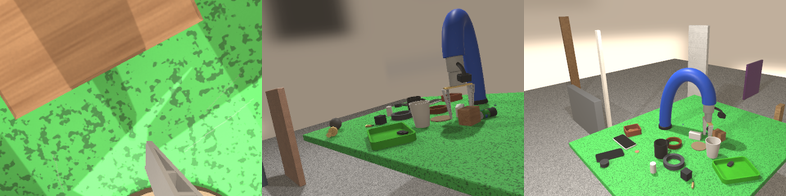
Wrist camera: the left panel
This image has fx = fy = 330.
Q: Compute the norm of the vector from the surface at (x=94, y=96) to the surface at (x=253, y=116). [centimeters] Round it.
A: 8 cm
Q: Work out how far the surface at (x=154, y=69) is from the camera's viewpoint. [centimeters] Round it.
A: 15 cm
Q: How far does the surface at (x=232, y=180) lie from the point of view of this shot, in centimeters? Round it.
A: 18 cm
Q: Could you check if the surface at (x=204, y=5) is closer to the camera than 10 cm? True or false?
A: false
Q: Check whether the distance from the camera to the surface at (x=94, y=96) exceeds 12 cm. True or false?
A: true
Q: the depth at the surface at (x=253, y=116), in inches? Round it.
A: 7 in
